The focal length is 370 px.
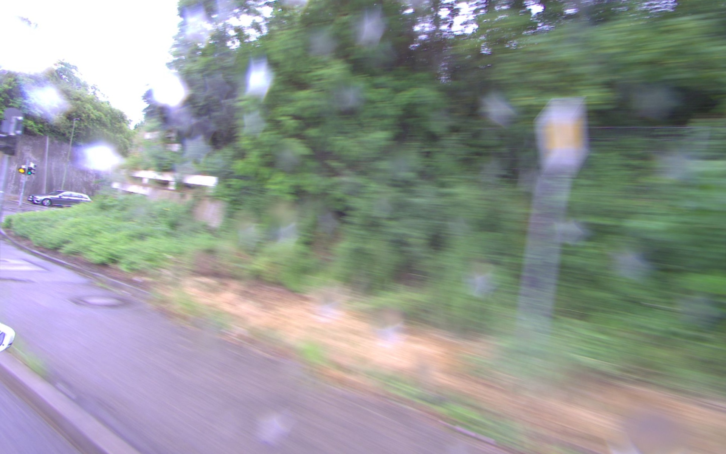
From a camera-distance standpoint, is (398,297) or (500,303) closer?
(500,303)

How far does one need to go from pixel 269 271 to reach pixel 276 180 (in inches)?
73.2

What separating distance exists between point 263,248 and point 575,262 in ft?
17.1

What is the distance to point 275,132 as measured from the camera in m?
7.46

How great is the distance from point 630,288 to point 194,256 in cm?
678

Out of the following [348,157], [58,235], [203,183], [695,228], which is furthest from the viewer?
[203,183]

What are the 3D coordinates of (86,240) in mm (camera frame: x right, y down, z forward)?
(-6233, 66, 8363)

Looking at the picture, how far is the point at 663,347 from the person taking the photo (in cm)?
359

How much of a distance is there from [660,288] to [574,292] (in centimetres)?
93

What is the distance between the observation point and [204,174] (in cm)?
1093

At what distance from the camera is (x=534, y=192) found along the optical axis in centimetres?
731

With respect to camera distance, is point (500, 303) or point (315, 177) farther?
point (315, 177)

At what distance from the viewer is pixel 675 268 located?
4.32 metres

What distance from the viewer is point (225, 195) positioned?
988cm

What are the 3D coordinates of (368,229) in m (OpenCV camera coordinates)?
(0.07, -0.13, 6.29)

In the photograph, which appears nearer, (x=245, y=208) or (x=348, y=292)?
(x=348, y=292)

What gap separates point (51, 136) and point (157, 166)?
1309 inches

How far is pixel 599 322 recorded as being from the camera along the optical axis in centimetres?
467

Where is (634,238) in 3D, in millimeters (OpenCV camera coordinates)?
(3304, 20, 4569)

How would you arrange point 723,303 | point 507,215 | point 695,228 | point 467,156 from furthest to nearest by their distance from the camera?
point 467,156 > point 507,215 > point 695,228 > point 723,303

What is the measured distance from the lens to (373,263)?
6.12 meters

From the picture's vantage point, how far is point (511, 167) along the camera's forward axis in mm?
7759

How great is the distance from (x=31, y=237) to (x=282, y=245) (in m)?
8.38
